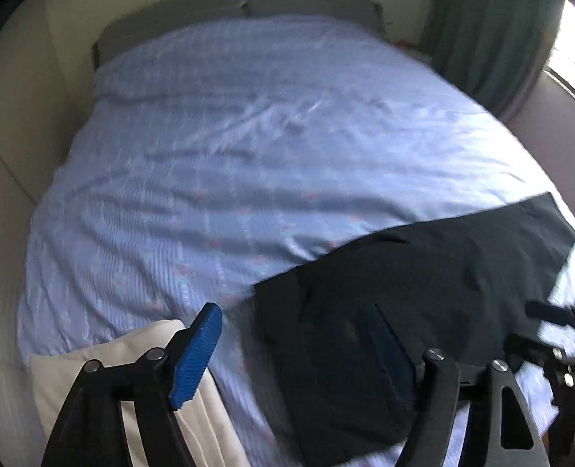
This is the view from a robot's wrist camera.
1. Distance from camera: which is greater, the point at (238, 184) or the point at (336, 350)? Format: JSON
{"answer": "point at (238, 184)"}
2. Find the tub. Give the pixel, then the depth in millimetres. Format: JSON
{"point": null, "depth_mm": null}
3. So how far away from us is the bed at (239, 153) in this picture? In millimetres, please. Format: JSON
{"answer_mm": 400}
